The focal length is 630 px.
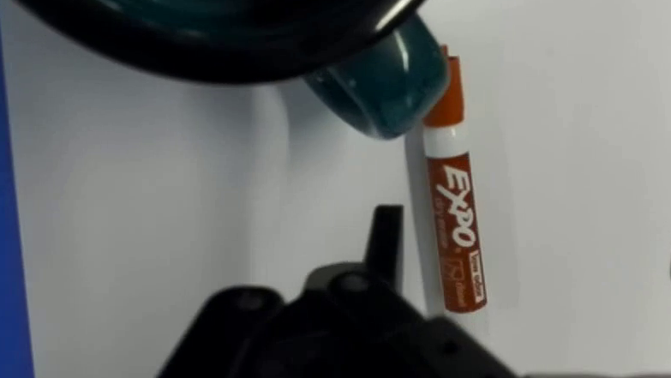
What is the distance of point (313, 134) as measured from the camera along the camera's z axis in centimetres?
22.6

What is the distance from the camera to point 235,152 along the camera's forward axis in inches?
8.72

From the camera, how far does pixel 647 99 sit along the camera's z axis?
25.8cm

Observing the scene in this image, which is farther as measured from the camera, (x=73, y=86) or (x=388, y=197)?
(x=388, y=197)

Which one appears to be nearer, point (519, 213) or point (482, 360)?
point (482, 360)

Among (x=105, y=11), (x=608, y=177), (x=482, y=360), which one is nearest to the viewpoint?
(x=482, y=360)

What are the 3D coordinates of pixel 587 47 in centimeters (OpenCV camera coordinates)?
(10.3, -5.8, 24.5)

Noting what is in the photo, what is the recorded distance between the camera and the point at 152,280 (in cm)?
22.5

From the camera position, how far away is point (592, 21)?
9.56 inches

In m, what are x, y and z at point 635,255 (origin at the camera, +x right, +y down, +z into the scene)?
(0.138, 0.031, 0.276)

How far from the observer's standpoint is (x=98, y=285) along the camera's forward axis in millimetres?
221

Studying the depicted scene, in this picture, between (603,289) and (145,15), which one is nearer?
(145,15)

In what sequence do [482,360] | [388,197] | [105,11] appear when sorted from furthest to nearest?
[388,197], [105,11], [482,360]

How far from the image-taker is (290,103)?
222 millimetres

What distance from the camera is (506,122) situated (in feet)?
0.800

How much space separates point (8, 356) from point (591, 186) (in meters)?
0.225

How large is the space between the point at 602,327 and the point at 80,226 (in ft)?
0.725

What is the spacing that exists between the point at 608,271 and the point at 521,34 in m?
0.117

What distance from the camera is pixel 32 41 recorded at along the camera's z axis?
0.654ft

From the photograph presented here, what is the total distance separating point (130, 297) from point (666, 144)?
0.227 metres

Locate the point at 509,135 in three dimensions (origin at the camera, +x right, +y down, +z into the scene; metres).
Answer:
(0.070, -0.021, 0.246)

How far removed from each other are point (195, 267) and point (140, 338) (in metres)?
0.030

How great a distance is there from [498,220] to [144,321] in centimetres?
13.8
